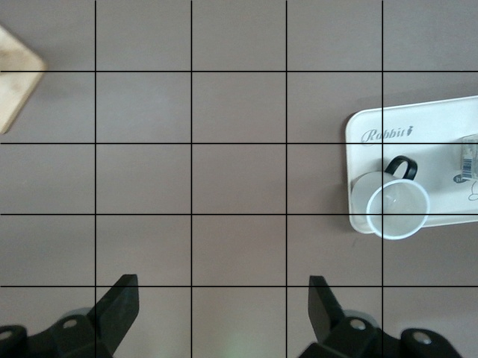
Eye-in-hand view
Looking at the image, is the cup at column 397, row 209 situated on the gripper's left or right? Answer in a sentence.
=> I'd say right.
